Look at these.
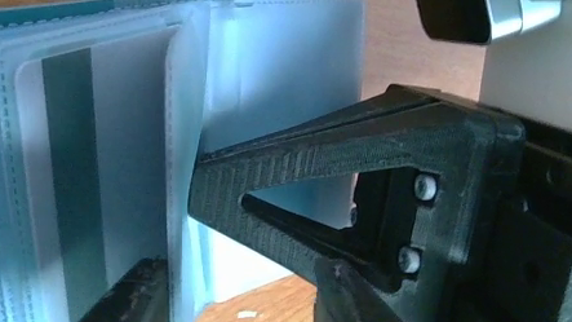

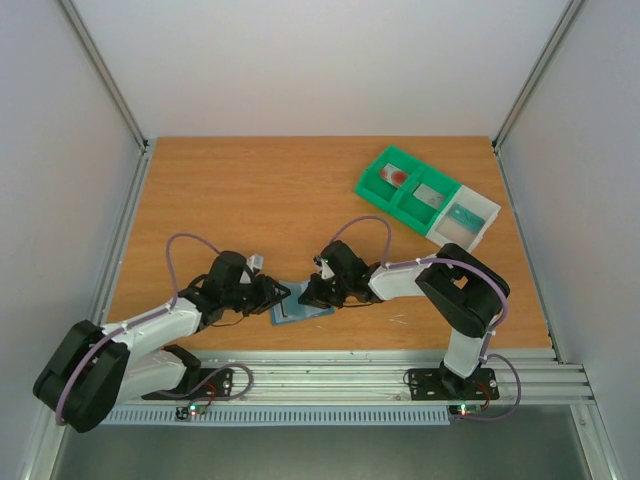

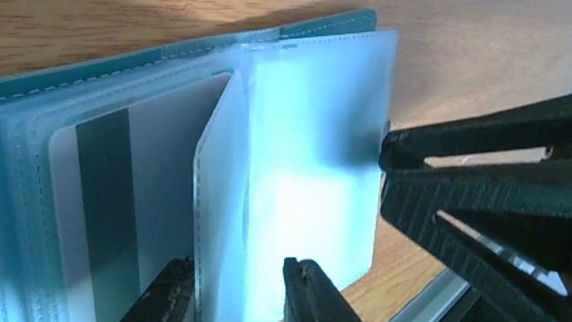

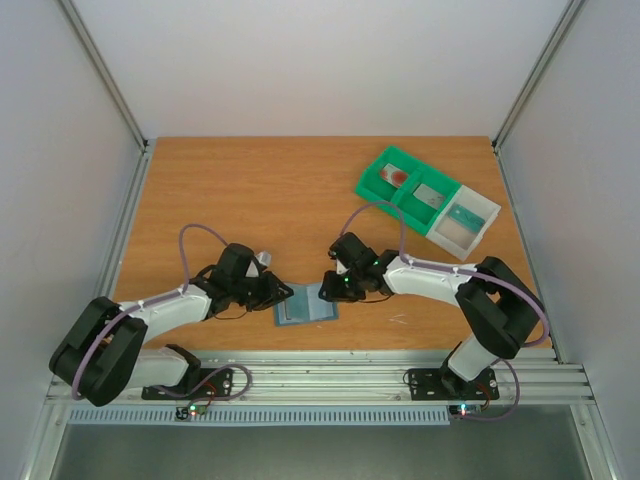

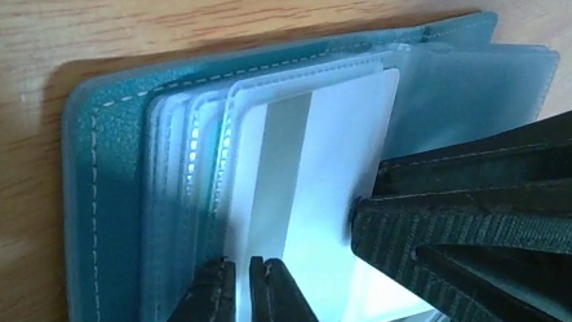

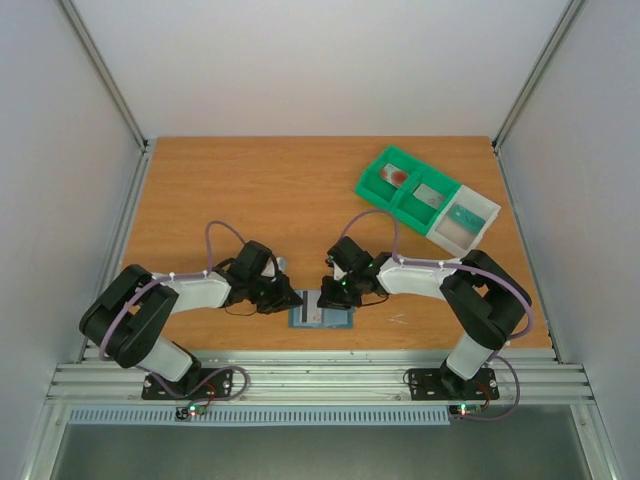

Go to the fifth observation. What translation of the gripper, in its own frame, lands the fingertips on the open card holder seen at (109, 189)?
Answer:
left: 2.0 centimeters, up: 2.7 centimeters, back: 0.8 centimeters
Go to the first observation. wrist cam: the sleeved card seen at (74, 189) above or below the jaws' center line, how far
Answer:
up: 0.5 centimeters
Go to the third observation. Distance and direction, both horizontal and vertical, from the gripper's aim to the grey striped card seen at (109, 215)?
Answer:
left: 2.9 centimeters, up: 0.4 centimeters
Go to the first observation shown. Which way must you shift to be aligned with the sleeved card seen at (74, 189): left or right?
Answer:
left
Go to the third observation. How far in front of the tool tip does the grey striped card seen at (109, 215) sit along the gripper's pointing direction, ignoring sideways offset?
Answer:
about 1.6 centimeters
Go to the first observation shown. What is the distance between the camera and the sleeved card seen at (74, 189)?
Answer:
about 11.6 centimeters
